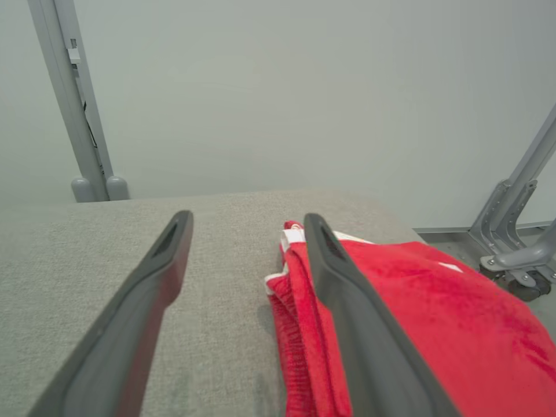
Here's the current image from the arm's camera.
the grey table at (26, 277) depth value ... 208 mm
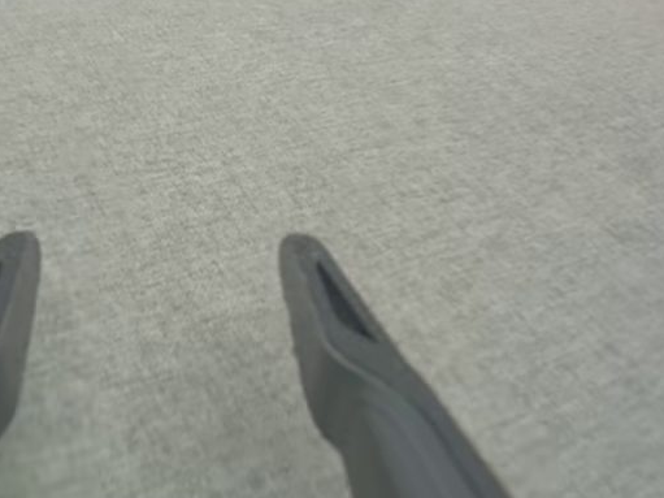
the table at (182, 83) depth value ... 173 mm
